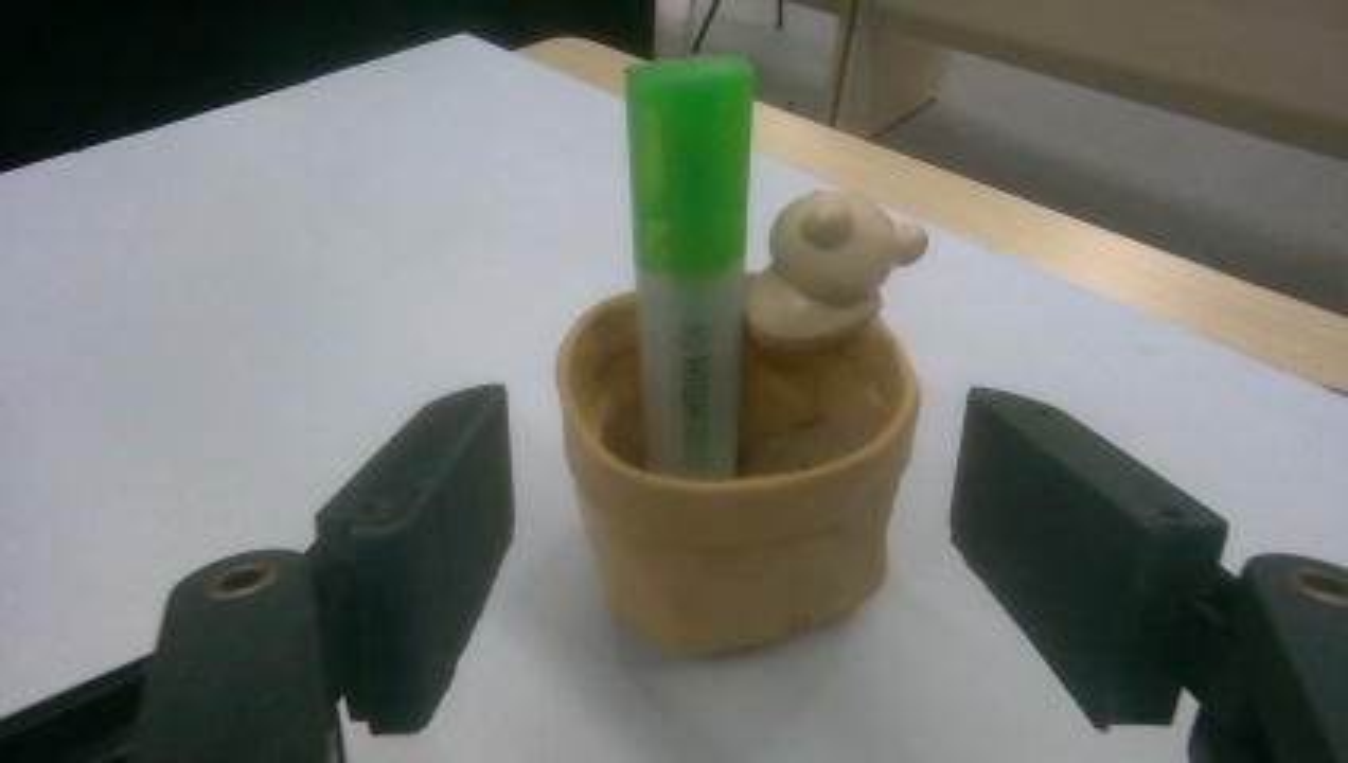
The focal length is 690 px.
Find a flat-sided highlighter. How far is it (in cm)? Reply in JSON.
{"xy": [691, 96], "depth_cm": 12.0}
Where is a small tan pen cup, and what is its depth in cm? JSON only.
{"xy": [742, 557], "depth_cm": 14.4}
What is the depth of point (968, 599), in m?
0.20
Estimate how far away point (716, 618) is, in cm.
16.6
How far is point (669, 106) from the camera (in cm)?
12.1
